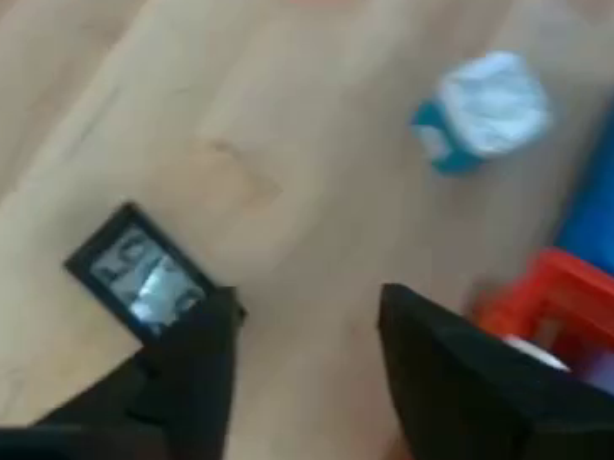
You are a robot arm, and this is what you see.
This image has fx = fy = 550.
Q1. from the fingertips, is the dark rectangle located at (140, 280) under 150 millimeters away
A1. yes

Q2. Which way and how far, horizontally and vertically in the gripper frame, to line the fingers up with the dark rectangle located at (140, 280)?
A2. left 58 millimeters; down 37 millimeters

